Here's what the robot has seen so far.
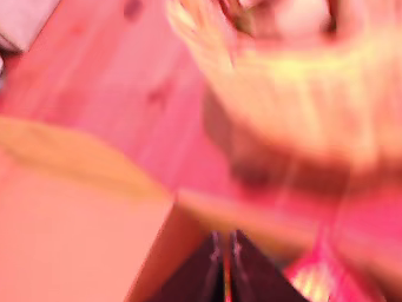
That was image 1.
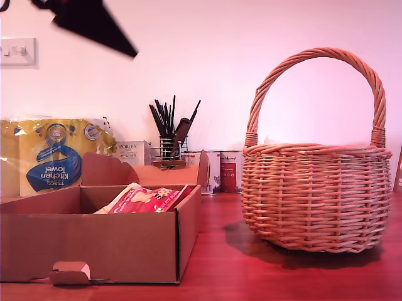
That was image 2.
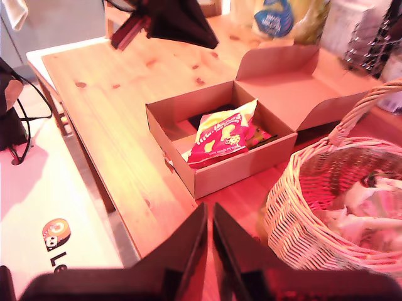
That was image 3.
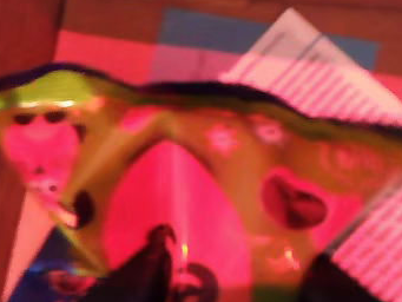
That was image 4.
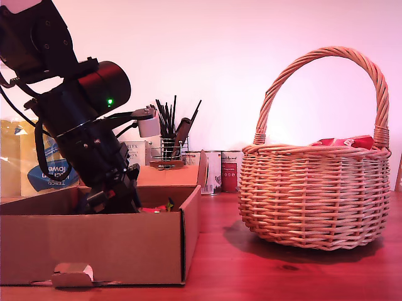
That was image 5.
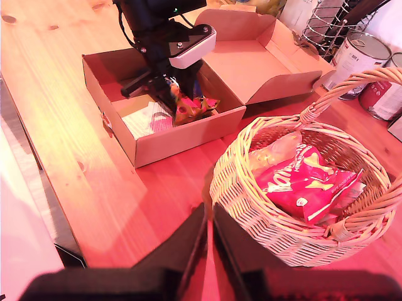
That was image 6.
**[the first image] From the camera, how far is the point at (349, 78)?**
29.7 centimeters.

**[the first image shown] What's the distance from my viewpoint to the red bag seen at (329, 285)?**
It's 27.6 centimeters away.

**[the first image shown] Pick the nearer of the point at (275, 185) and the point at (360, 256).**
The point at (360, 256), by the look of it.

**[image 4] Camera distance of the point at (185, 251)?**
About 10.5 centimeters from the camera.

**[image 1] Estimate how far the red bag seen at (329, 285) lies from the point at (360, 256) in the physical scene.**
It's about 2.3 centimeters.

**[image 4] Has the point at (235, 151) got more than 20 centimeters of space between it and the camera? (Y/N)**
N

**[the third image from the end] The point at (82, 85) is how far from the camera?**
Roughly 11.9 centimeters.

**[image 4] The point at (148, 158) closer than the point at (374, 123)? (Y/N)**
Y

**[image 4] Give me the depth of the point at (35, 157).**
Approximately 11.8 centimeters.

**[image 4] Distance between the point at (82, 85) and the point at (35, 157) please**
Just about 1.9 centimeters.

